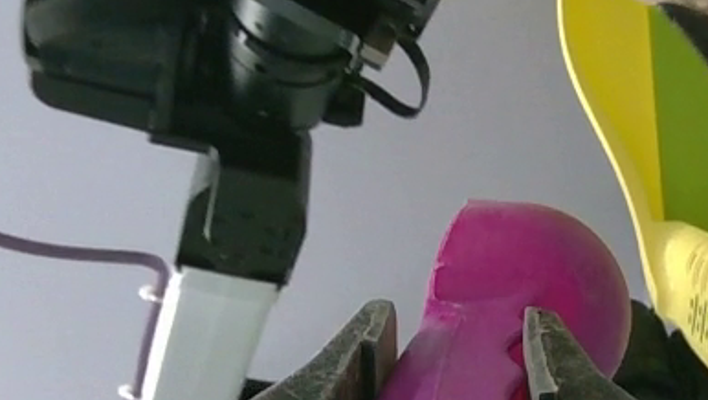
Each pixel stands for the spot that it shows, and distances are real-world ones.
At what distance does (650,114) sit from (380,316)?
0.409 meters

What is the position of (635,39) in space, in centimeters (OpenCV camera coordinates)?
(18.3, -10.5, 49.8)

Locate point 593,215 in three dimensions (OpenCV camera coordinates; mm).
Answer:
(252, 16, 809)

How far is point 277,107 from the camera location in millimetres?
357

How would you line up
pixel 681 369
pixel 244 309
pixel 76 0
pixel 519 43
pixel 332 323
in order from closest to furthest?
pixel 76 0 < pixel 244 309 < pixel 681 369 < pixel 519 43 < pixel 332 323

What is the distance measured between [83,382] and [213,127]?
0.606 m

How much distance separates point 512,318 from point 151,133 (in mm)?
244

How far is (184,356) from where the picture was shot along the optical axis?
44.9 cm

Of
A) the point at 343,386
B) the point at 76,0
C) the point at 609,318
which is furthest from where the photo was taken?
the point at 76,0

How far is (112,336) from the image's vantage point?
0.874m

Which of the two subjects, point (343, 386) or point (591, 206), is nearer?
point (343, 386)

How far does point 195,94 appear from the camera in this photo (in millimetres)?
358

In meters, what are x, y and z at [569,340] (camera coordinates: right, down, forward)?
(0.035, 0.023, 0.125)

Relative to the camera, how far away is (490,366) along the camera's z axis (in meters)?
0.130

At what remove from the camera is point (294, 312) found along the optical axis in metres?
0.854

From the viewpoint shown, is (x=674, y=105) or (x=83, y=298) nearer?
(x=674, y=105)

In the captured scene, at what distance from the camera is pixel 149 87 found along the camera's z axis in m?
0.356

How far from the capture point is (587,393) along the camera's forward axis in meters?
0.098

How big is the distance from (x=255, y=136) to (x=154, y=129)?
0.042 m

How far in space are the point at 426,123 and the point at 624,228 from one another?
0.780ft

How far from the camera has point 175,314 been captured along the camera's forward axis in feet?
1.397

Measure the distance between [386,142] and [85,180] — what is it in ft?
0.972
